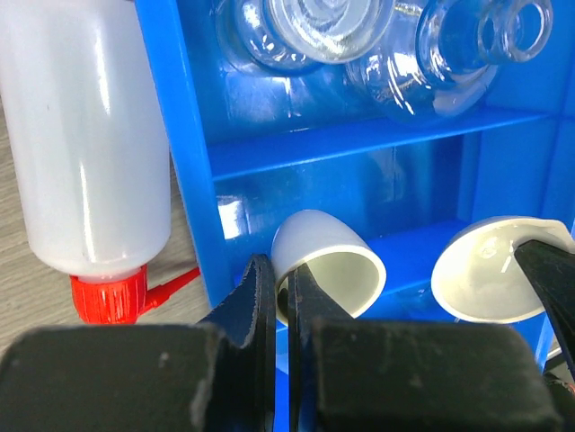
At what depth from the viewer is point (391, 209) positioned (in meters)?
0.244

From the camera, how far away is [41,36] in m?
0.113

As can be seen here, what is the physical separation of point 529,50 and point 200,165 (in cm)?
12.1

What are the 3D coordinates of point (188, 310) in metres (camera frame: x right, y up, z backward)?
(-0.065, -0.059, -0.227)

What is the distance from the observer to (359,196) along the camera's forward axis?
233 mm

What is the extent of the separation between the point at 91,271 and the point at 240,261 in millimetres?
91

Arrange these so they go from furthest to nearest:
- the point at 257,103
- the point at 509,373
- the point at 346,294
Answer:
1. the point at 257,103
2. the point at 346,294
3. the point at 509,373

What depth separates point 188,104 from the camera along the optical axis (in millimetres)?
104

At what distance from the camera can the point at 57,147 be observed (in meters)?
0.126

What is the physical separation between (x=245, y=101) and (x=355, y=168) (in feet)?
0.265

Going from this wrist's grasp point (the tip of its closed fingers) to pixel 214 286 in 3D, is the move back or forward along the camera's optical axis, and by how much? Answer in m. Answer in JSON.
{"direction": "back", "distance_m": 0.020}

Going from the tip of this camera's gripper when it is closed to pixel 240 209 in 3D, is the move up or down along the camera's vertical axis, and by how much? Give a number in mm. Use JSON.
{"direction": "up", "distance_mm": 23}

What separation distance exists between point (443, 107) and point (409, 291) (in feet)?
0.531

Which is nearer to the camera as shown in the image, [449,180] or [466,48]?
[466,48]

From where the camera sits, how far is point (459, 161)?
0.809 ft

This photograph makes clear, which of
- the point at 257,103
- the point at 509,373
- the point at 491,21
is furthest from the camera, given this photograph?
the point at 257,103

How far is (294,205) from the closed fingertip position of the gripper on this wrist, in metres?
0.075

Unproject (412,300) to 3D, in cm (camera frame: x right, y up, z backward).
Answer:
(10.2, -6.7, -28.7)

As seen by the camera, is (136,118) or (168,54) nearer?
(168,54)

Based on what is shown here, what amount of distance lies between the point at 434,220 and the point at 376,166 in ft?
0.227

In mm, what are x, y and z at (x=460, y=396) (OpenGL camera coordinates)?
(15, -15, -30)

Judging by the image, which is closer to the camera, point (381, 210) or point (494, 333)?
point (494, 333)

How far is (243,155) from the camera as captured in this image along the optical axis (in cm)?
16.5

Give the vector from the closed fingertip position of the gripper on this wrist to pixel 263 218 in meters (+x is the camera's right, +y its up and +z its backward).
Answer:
(-0.012, 0.018, -0.067)

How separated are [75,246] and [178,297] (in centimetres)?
9.1

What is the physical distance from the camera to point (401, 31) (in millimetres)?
144

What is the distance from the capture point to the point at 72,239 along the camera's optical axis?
0.139 meters
